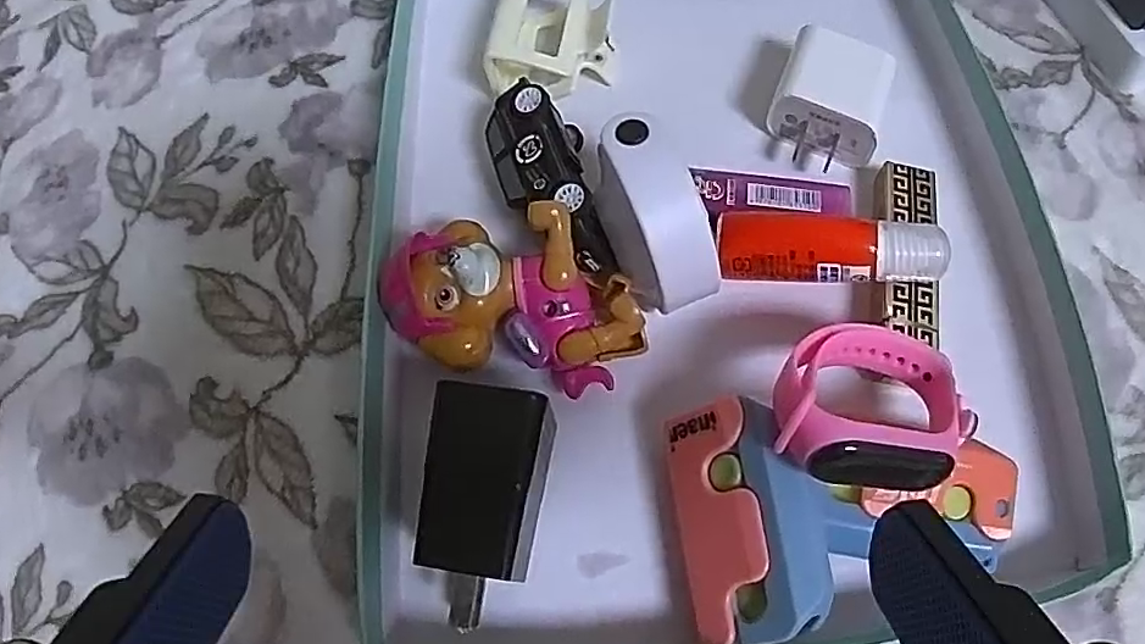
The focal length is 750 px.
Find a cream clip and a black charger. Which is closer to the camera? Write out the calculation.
Cream clip: pixel (542, 27), depth ≈ 27.8 cm
Black charger: pixel (483, 478), depth ≈ 18.8 cm
Depths: 18.8 < 27.8
Closer: black charger
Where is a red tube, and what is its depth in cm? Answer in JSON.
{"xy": [810, 246], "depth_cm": 22.4}
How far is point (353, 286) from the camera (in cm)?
26.5
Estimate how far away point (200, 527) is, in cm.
9.1
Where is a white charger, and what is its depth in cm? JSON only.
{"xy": [822, 98], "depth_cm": 25.2}
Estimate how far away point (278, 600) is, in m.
0.215
